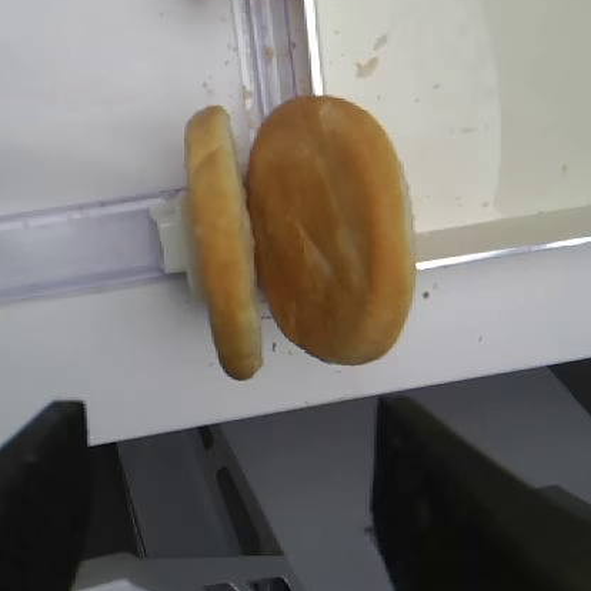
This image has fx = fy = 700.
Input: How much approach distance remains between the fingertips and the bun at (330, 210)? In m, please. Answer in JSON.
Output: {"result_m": 0.110}
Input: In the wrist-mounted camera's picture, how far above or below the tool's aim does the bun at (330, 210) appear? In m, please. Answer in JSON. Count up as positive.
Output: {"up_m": 0.013}
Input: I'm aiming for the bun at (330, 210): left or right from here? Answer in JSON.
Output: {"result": "right"}
